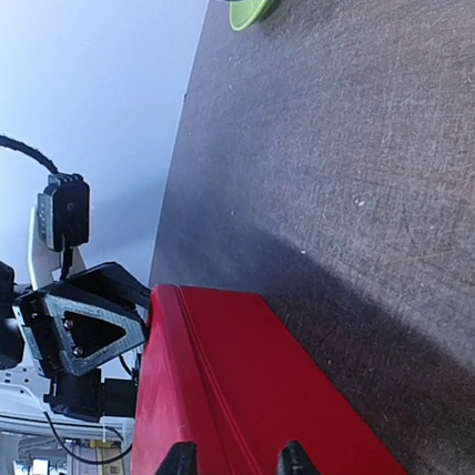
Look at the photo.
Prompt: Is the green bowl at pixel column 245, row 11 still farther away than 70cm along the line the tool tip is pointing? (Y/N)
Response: N.

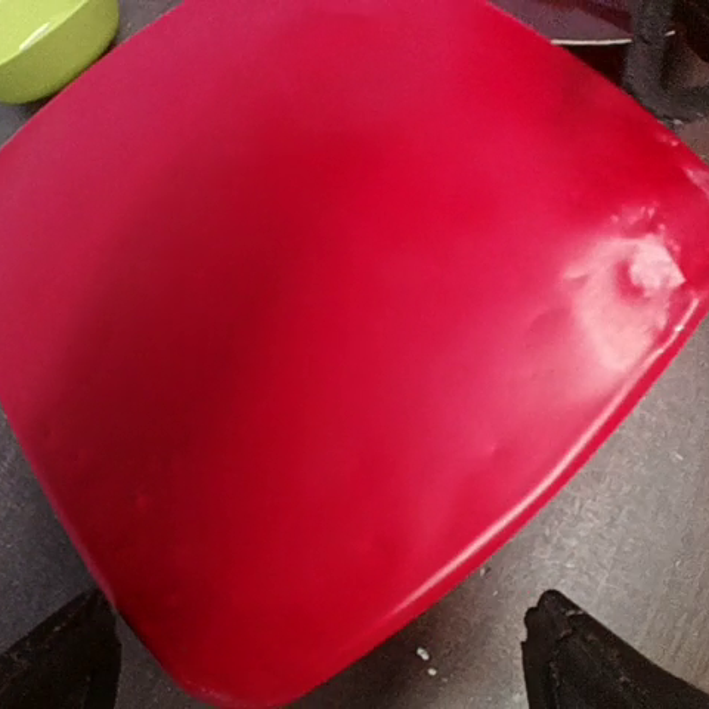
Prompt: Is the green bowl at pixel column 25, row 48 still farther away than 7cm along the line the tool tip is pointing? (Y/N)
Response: Y.

